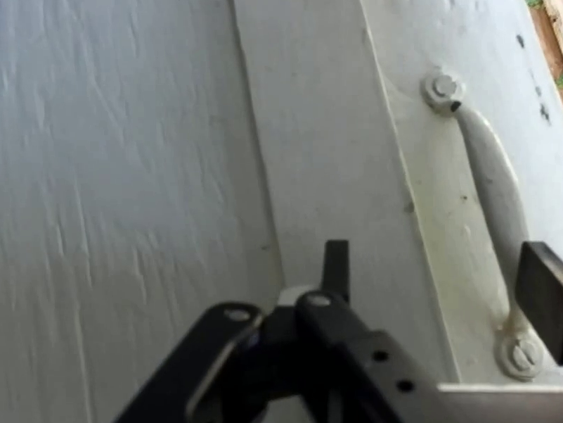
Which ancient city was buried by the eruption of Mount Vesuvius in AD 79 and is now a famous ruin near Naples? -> Pompeii
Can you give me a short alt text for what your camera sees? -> Robot gripper by a grey painted surface with a handle
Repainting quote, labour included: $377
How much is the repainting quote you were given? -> $377
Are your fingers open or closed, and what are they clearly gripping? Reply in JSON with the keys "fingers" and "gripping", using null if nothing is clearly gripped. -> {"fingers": "open", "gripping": null}
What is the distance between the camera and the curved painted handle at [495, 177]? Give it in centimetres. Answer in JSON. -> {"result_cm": 17.3}
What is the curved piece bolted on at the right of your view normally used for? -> Gripping to pull something open
